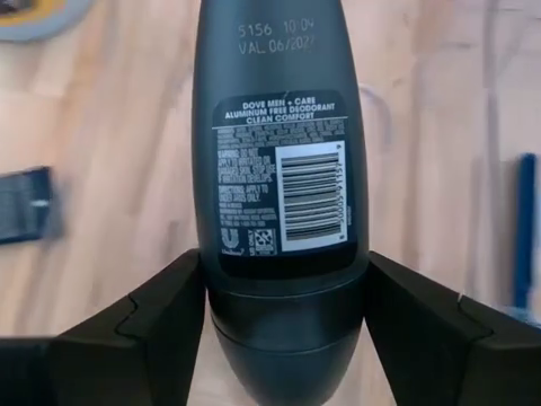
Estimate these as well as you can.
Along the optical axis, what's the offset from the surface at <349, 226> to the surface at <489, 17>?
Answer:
Approximately 19.1 centimetres.
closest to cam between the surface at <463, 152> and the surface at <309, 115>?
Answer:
The surface at <309, 115> is closer.
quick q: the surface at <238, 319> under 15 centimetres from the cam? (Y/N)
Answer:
Y
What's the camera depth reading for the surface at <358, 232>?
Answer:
That's 8.5 centimetres.
